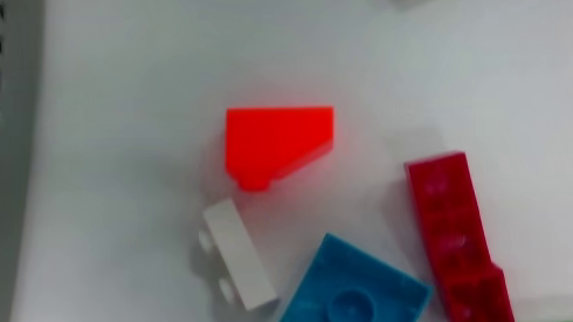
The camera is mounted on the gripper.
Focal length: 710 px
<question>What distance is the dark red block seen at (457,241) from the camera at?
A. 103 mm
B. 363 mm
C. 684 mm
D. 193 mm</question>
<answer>D</answer>
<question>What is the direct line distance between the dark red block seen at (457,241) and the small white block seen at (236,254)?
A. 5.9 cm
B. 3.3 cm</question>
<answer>A</answer>
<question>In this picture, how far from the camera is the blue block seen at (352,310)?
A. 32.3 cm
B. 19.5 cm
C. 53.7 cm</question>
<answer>B</answer>
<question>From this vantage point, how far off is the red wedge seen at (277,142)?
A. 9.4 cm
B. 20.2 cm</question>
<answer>B</answer>
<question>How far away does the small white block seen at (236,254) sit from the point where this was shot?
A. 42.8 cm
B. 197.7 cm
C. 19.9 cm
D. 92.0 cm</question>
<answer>C</answer>
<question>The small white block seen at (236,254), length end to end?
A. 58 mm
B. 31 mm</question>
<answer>B</answer>
